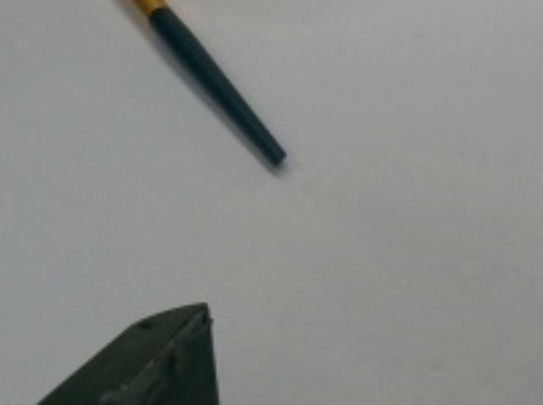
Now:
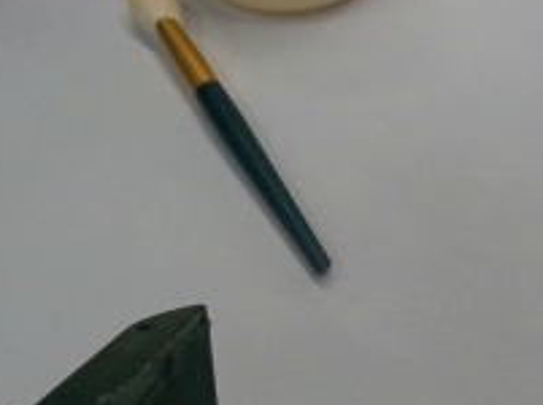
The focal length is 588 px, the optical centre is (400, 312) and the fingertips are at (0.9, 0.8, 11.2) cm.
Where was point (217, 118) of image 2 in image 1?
[170, 38]
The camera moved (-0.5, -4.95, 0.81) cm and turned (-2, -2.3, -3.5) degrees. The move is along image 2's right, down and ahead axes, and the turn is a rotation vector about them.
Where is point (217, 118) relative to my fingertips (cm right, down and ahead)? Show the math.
In image 1: (170, 38)
Lens distortion: small
With the camera's turn undone = (170, 38) rotated by (2, 2.3, 3.5) degrees = (211, 4)
Disparity in y = 4 - 118 = -114 px
Pixels from centre = 4 - 312 = -308 px
Depth = (focal length * move down - pixels from centre * move ahead) / disparity = (588 * (-4.95) - (-308) * 0.81) / (-114) = (-2910.6 - (-249.48)) / (-114) = -2661.12 / (-114) = 23.3 cm
Right of the camera = (x - centre x) * depth / focal length = (217 - 400) * 23.3 / 588 = -7.3 cm
Down from the camera = (y - centre y) * depth / focal length = (118 - 312) * 23.3 / 588 = -7.7 cm
From the fingertips = (right, down, depth) - fingertips = (-7.3, -7.7, 23.3) - (0.9, 0.8, 11.2) = (-8.2, -8.5, 12.1) cm
Between the fingers? no
